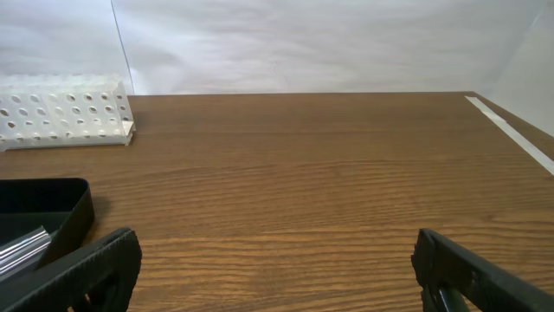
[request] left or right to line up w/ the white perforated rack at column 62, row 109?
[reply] left
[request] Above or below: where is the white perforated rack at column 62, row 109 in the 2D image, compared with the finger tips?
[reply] above
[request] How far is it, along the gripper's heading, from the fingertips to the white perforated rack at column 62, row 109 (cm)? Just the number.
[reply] 27.8
